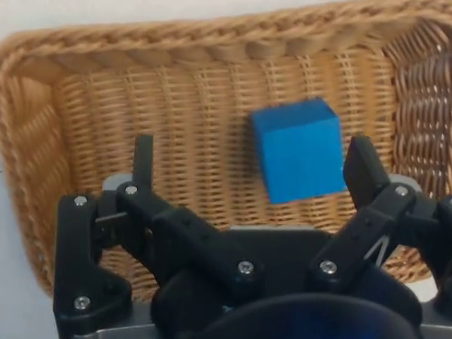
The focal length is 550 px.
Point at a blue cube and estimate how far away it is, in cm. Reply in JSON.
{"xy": [298, 149], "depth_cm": 35.2}
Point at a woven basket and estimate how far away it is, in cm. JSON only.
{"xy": [28, 116], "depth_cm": 35.7}
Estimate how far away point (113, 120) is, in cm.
39.2
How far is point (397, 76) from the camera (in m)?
0.383
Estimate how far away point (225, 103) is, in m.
0.388
